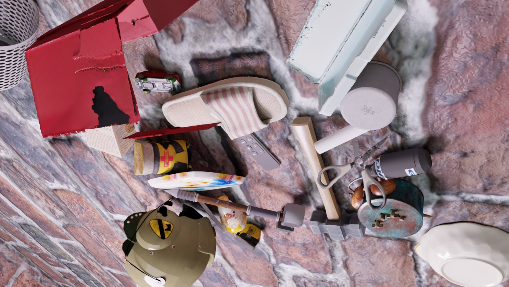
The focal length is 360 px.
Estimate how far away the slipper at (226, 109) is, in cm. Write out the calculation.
Opposite edges: (173, 126), (284, 92)
True size parallel to the image plane: about 22.2 cm
Size in pixels = sqrt((284 - 173)^2 + (126 - 92)^2) = 116 px
Distance from the camera = focal length * true size / size in pixels = 360 * 22.2 / 116 = 68.9 cm
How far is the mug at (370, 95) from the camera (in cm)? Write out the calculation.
Opposite edges: (394, 69), (354, 127)
True size parallel to the image plane: about 10.9 cm
Size in pixels = sqrt((394 - 354)^2 + (127 - 69)^2) = 70 px
Distance from the camera = focal length * true size / size in pixels = 360 * 10.9 / 70 = 56.1 cm
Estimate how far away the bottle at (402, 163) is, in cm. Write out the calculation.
Opposite edges: (375, 169), (430, 158)
True size parallel to the image plane: about 10.1 cm
Size in pixels = sqrt((430 - 375)^2 + (169 - 158)^2) = 56 px
Distance from the camera = focal length * true size / size in pixels = 360 * 10.1 / 56 = 64.9 cm
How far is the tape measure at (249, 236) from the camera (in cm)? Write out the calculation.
Opposite edges: (255, 225), (242, 245)
True size parallel to the image plane: about 6.4 cm
Size in pixels = sqrt((255 - 242)^2 + (245 - 225)^2) = 24 px
Distance from the camera = focal length * true size / size in pixels = 360 * 6.4 / 24 = 96.0 cm
